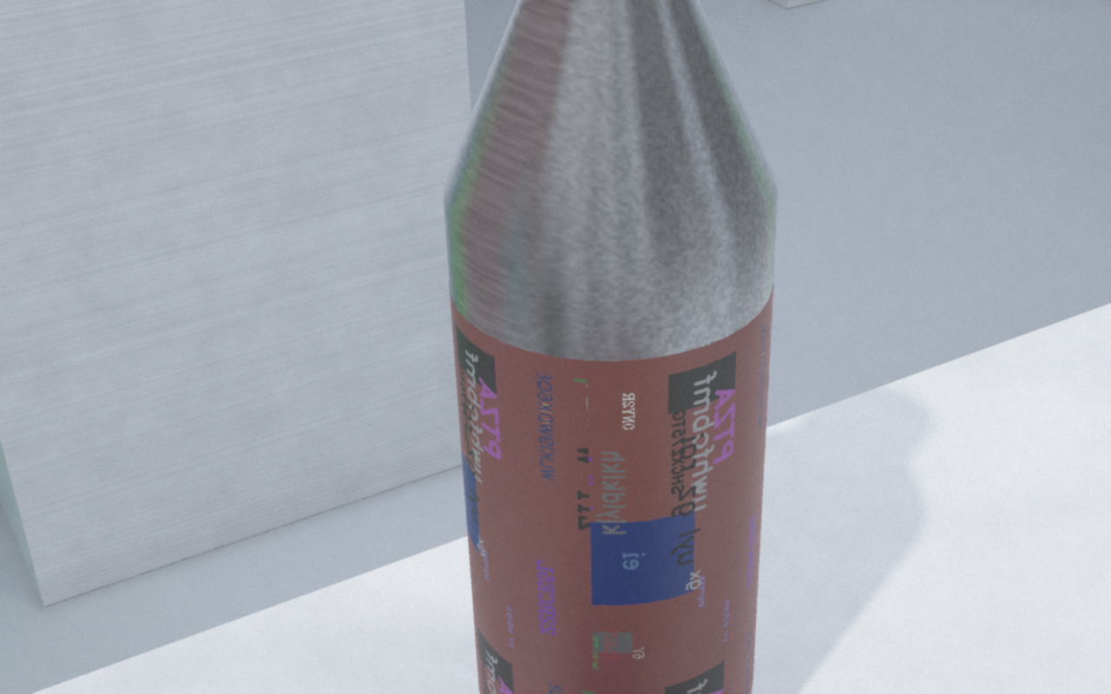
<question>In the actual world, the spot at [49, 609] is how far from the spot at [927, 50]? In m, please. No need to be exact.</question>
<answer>1.9</answer>
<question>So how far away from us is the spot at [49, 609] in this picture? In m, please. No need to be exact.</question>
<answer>1.5</answer>
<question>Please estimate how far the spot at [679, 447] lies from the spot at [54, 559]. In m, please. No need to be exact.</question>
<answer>1.3</answer>
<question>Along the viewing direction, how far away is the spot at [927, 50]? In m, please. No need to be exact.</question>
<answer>2.7</answer>
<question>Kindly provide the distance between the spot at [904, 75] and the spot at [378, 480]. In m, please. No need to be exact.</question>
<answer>1.4</answer>
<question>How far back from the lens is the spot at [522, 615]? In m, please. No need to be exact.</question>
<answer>0.3</answer>
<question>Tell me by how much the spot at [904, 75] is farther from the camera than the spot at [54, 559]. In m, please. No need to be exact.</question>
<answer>1.2</answer>
